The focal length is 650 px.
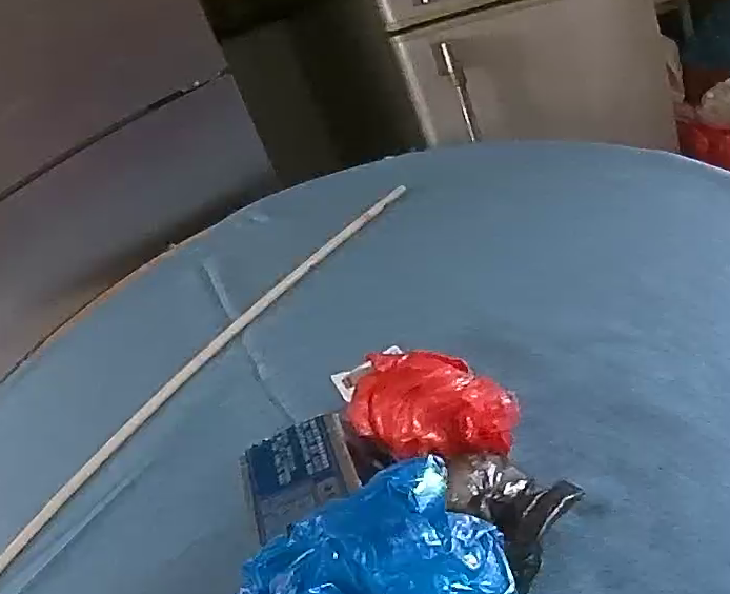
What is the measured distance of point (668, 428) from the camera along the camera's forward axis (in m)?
0.29

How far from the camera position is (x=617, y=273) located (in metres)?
0.42

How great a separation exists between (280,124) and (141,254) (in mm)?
793

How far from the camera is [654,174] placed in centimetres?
53.4

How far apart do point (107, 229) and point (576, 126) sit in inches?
29.00

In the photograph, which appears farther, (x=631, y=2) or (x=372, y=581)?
(x=631, y=2)

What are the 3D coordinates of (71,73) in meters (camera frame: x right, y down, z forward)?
(-0.350, -0.295, 0.708)

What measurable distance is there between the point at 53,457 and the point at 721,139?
120.8 cm

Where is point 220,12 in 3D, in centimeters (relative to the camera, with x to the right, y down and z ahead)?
(-33.0, -69.0, 140.3)

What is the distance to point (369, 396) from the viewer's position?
303 mm

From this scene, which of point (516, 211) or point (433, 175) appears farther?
point (433, 175)

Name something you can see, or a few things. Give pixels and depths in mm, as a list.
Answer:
- round worktop [694,341]: 338 mm
- long pale stick [177,384]: 478 mm
- flat blue box [295,473]: 295 mm

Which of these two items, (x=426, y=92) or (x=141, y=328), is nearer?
(x=141, y=328)

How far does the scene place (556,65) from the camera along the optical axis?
972 mm

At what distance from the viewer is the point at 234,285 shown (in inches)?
23.59

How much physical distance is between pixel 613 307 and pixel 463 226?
185 mm

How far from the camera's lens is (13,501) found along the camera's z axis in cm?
43.7

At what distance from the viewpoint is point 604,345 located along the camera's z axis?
1.180 ft
